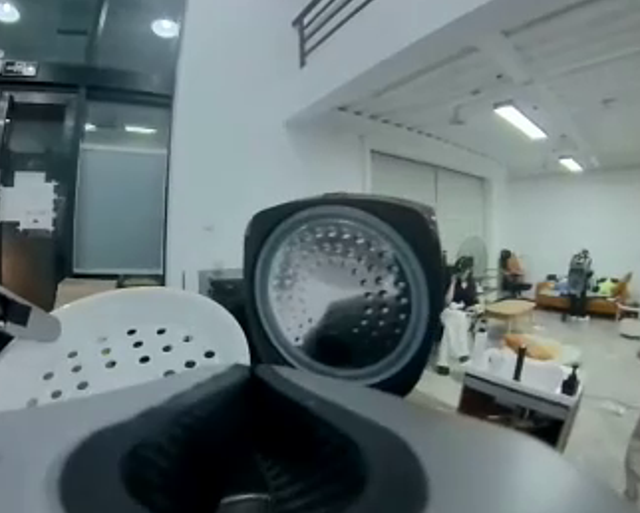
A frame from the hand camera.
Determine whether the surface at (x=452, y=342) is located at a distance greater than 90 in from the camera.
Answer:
Yes
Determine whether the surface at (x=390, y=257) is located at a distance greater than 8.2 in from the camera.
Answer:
Yes
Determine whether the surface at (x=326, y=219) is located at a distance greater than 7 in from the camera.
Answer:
Yes
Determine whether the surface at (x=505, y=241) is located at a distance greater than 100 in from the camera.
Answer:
Yes
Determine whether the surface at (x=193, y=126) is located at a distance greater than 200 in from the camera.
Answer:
No
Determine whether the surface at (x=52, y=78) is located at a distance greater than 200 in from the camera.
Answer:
No
